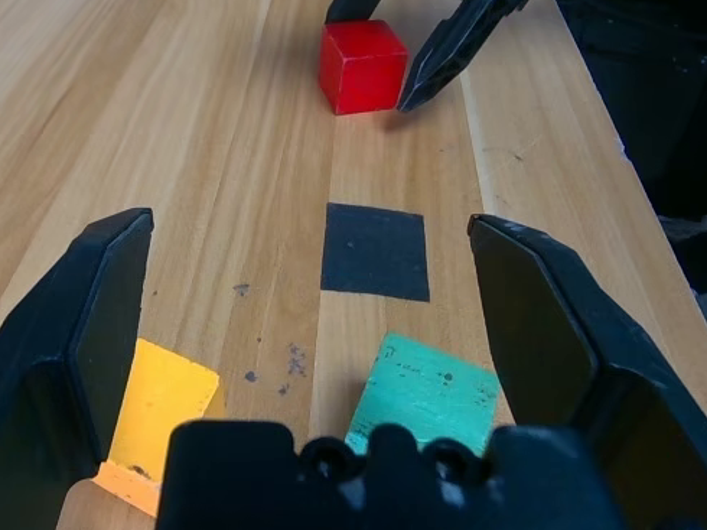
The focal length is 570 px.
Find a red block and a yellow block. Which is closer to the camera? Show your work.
Red block: pixel (362, 58), depth: about 33.4 cm
Yellow block: pixel (173, 390), depth: about 18.7 cm
Compare the depths: 18.7 < 33.4
Closer: yellow block
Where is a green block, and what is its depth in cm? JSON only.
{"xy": [423, 390], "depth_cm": 19.0}
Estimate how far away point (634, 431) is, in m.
0.076
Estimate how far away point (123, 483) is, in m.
0.183
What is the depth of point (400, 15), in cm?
44.9
